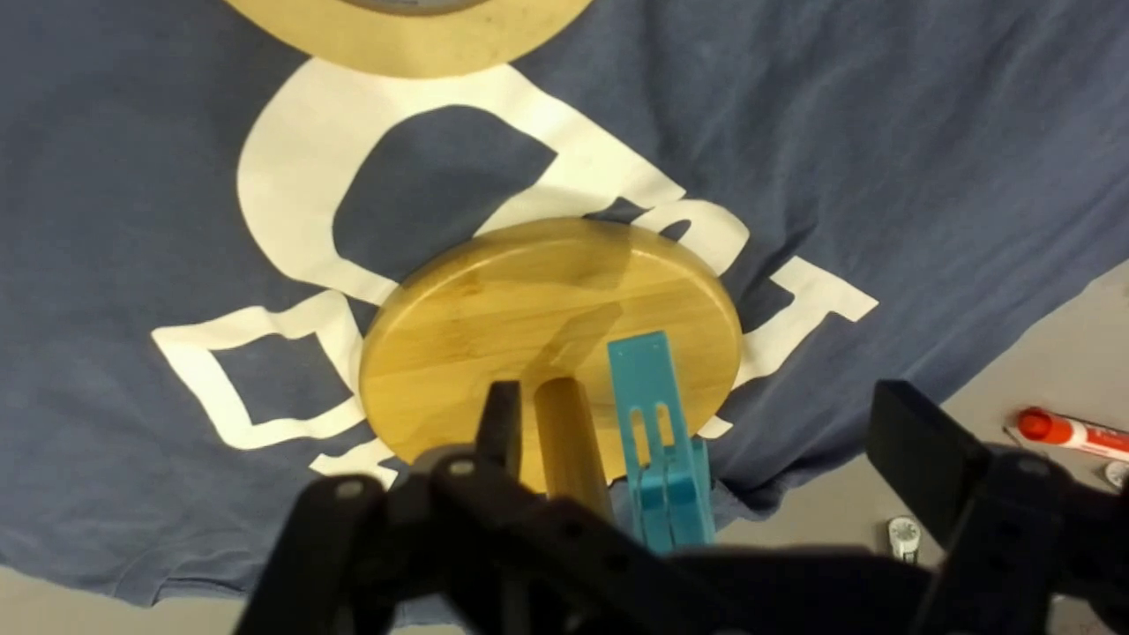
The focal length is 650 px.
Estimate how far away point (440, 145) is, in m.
0.20
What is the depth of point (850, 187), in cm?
23.6
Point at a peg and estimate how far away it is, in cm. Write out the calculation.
Location: (644, 380)
Endpoints: (622, 448), (692, 437)
Apparent size = sqrt((692 - 622)^2 + (448 - 437)^2) = 71 px
Real size: about 2.4 cm
Depth = focal length * real size / apparent size = 650 * 2.4 / 71 = 22.0 cm
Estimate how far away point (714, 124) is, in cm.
21.1
